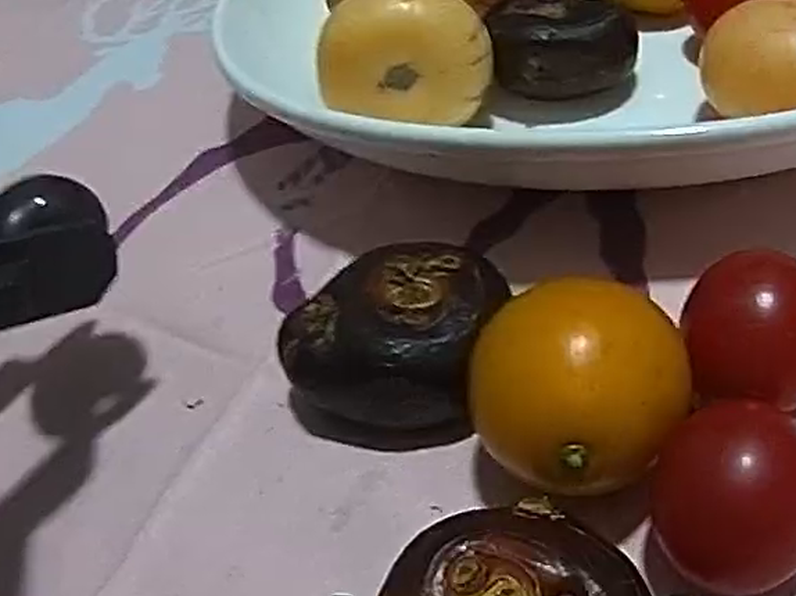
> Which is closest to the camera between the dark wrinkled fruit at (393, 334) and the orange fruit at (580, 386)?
the orange fruit
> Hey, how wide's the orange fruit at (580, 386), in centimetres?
3.4 cm
